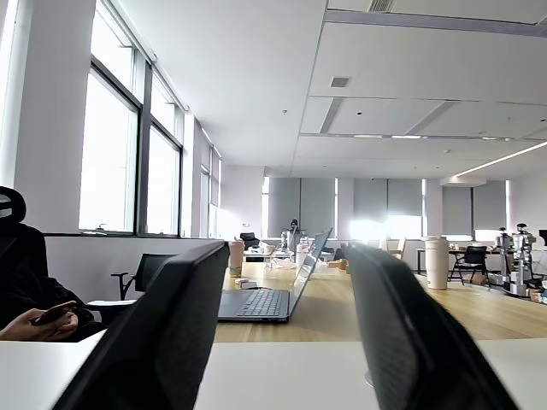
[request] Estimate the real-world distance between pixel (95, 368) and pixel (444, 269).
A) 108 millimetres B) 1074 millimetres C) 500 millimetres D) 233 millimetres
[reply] B
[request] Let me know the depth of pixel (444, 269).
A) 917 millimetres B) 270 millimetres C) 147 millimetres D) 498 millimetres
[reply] A
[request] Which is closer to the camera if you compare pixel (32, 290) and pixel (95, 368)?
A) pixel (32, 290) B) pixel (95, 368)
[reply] B
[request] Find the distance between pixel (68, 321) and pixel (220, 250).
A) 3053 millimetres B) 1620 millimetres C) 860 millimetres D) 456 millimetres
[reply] C
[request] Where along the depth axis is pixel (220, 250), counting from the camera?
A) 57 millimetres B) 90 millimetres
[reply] B
